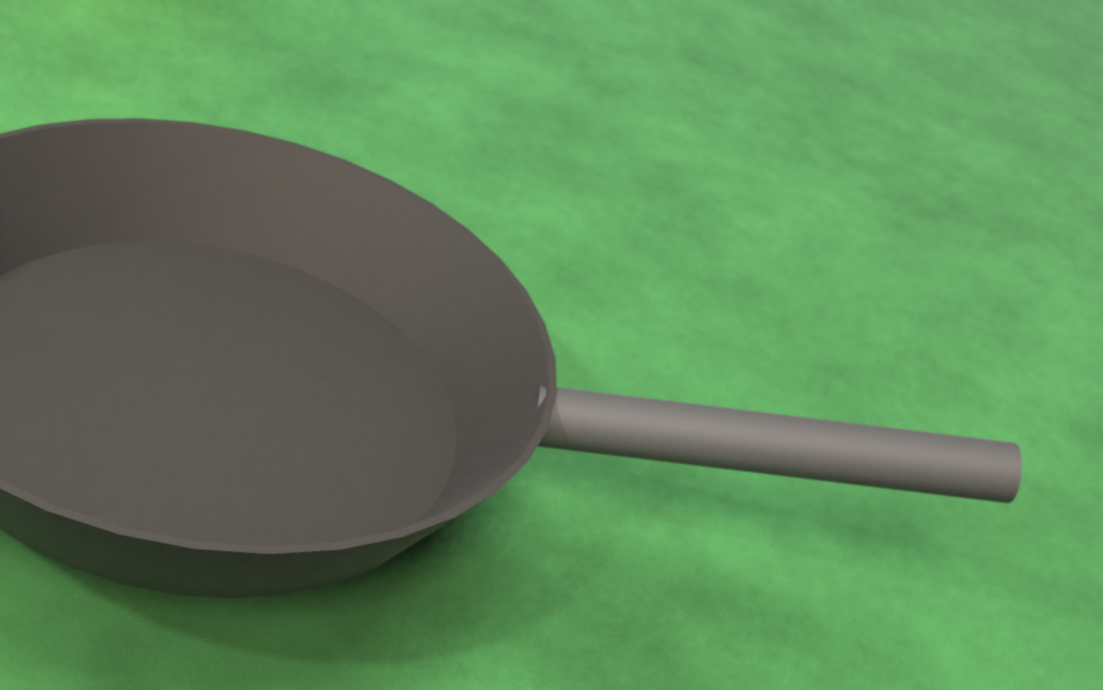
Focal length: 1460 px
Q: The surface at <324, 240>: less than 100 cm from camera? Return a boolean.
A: True
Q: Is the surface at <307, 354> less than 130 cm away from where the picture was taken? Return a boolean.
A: True
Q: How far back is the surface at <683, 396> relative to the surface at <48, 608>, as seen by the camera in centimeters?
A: 18.5 cm.
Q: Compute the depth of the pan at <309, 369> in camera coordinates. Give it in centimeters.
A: 55.4 cm.
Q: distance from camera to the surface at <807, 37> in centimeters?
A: 100.9 cm.
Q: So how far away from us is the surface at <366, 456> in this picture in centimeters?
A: 52.5 cm.
